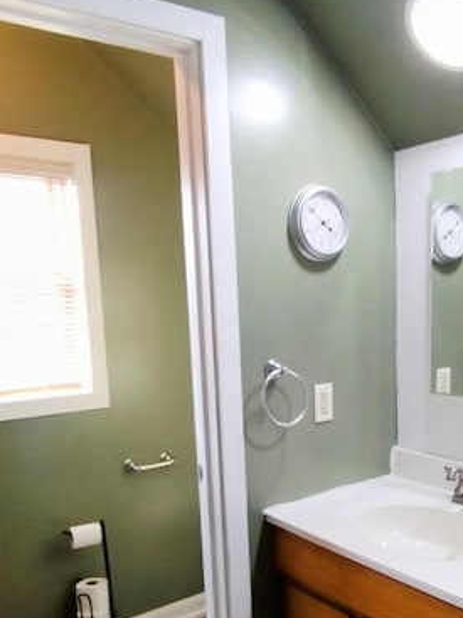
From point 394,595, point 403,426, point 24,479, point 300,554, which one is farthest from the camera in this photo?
point 24,479

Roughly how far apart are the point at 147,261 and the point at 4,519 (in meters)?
1.14

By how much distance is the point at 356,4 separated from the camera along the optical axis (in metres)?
1.75

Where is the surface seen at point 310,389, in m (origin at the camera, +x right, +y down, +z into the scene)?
(0.25, 0.26, 1.91)

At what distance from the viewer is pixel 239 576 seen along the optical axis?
5.81 feet

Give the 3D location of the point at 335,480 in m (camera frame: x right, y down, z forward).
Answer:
(0.34, 0.57, 1.98)

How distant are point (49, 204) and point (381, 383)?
143 centimetres

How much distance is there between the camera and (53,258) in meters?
2.61

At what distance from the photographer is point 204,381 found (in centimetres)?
177

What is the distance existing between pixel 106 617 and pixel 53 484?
22.7 inches

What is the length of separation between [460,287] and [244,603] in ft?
3.80

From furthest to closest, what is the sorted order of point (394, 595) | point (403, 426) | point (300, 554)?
1. point (403, 426)
2. point (300, 554)
3. point (394, 595)

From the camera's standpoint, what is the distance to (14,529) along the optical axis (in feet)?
8.00

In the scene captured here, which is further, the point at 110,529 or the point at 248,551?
the point at 110,529

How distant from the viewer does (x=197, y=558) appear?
2.83 m

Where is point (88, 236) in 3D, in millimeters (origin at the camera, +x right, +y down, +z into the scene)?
(-529, -250, 2611)

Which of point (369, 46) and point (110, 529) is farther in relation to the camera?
point (110, 529)

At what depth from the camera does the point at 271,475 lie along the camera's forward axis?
1851 mm

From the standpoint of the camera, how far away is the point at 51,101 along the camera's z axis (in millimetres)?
2585

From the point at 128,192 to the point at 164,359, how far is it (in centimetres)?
68

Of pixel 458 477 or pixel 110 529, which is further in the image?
pixel 110 529

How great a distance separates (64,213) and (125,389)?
722 millimetres

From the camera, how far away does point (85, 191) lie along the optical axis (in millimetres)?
2609
